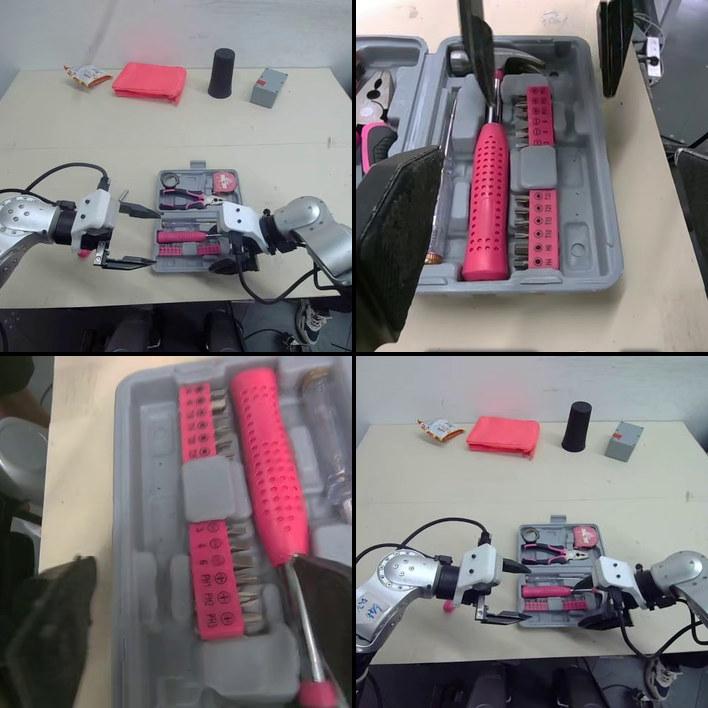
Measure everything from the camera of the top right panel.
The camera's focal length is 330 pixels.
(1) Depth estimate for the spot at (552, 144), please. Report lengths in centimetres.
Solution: Roughly 21.5 centimetres from the viewpoint.
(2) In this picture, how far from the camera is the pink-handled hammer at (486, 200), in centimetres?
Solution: That's 19.4 centimetres.
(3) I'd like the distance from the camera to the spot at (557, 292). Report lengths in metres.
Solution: It's about 0.169 metres away.
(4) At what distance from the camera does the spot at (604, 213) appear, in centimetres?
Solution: I'd say 19.4 centimetres.
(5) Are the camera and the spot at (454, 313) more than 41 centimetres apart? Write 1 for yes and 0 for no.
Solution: 0
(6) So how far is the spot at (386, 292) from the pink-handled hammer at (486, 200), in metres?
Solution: Approximately 0.130 metres.
